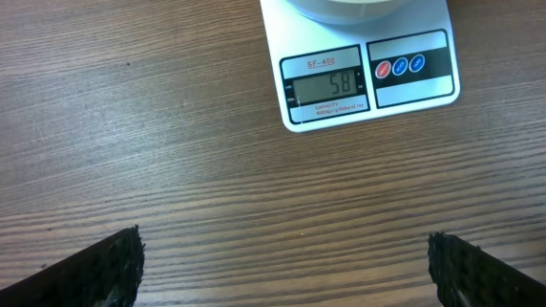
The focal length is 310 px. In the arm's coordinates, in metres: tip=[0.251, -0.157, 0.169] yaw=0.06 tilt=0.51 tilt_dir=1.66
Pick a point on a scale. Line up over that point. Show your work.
Scale: at (370, 71)
Where the gripper would land: (296, 188)
Gap right in the image ~ 0.061 m
Gap up in the image ~ 0.099 m
Image right, in the arm's axes = (cos(yaw), sin(yaw)) = (cos(0.06), sin(0.06)) = (0.998, 0.060)
Image up, in the arm's axes = (-sin(yaw), cos(yaw)) = (-0.060, 0.998)
Move = gap right * image right + gap up * image up = 0.061 * (0.998, 0.060) + 0.099 * (-0.060, 0.998) = (0.055, 0.102) m
Target = tip + move = (0.251, -0.157) + (0.055, 0.102) = (0.306, -0.055) m
Distance to move = sqrt(0.055**2 + 0.102**2) = 0.116 m
Lined up before the move (within 0.02 m)? 0.116 >= 0.02, so no
